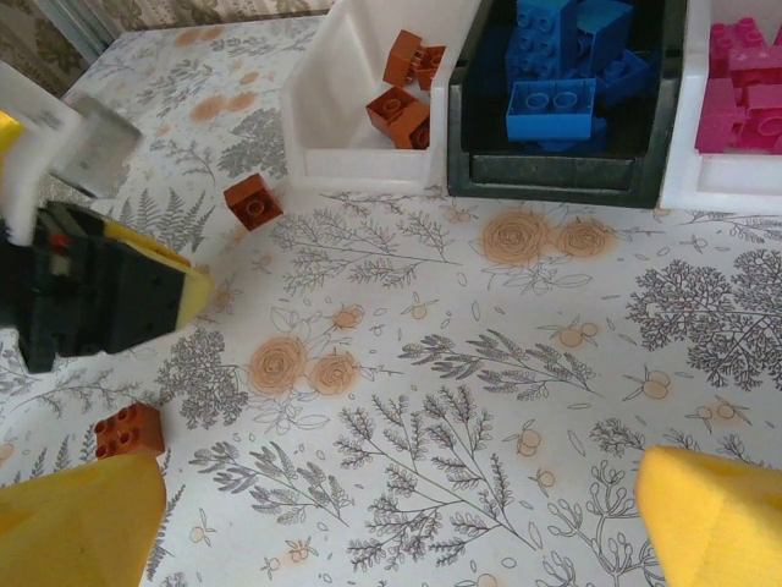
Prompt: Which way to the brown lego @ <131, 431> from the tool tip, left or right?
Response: Left.

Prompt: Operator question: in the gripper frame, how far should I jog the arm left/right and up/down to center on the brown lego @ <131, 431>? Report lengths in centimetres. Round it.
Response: Left: 16 centimetres, then down: 12 centimetres.

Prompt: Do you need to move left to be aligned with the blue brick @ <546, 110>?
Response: No.

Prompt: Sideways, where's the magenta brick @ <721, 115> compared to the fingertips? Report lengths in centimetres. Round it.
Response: Right: 19 centimetres.

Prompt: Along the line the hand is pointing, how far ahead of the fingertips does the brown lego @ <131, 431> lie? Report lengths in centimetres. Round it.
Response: 15 centimetres.

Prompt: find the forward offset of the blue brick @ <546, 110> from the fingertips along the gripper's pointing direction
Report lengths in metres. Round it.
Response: 0.23 metres.

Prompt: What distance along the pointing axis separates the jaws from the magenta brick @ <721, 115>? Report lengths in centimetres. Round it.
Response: 22 centimetres.

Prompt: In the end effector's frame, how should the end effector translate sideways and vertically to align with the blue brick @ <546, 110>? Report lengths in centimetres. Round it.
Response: Right: 9 centimetres, then up: 5 centimetres.

